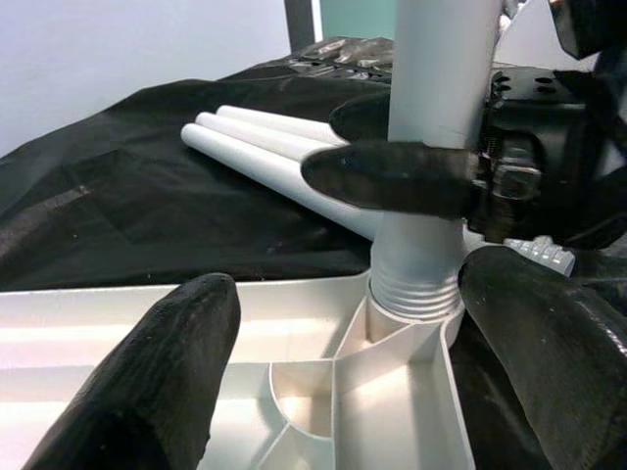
Input: For the point at (362, 64) and the point at (31, 329), whose distance to the camera is larger?
Output: Looks like the point at (362, 64).
Input: What's the distance from my viewpoint to the point at (331, 177)?
Output: Close to 15.5cm.
Input: If I'm looking through this camera, how far away is the point at (596, 238)?
Output: Depth: 14.5cm.
Input: How much distance separates the camera from the point at (475, 42)?
Output: Estimated at 13.7cm.
